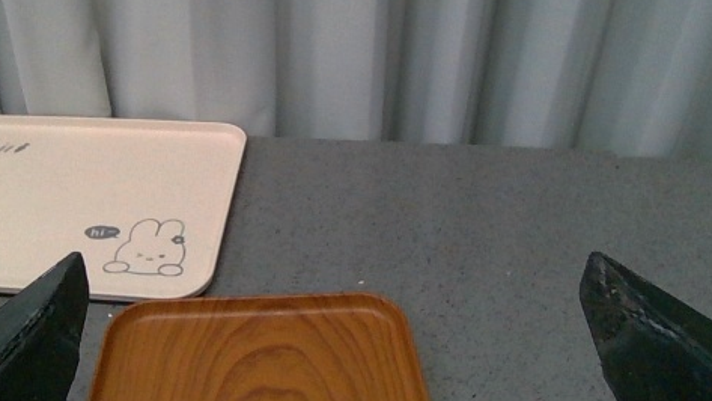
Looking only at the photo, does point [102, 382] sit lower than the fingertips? Yes.
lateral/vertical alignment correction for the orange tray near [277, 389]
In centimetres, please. Slide 0.6 cm left and 28.1 cm down.
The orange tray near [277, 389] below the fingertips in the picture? Yes.
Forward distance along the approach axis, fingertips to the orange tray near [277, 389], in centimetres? Roughly 18.5 cm.
